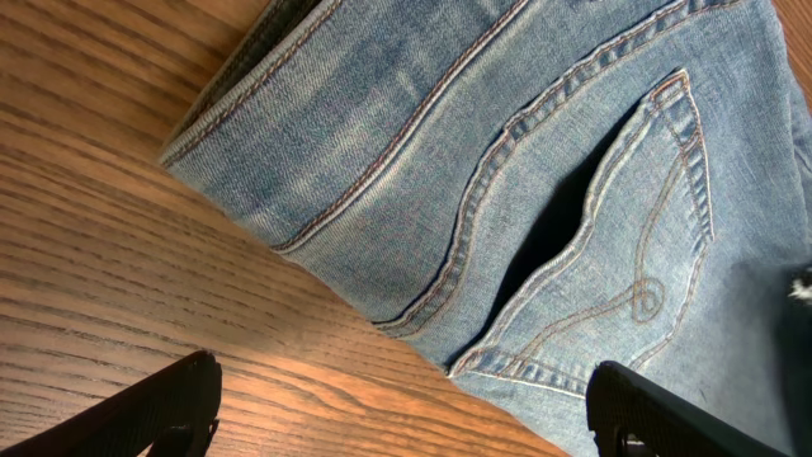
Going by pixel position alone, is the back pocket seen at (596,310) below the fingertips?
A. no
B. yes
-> A
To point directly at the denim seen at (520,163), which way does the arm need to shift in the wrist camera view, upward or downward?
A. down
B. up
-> B
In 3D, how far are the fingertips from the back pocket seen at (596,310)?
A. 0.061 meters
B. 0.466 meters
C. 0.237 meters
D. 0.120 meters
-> D
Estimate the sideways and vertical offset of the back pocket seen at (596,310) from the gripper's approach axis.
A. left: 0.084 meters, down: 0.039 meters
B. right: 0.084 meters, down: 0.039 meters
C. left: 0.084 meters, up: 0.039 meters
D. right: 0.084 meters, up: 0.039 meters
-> B
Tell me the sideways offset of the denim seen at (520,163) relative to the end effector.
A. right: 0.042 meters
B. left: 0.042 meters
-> A
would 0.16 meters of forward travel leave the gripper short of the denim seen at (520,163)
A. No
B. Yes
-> A
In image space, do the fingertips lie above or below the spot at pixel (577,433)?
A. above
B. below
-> A
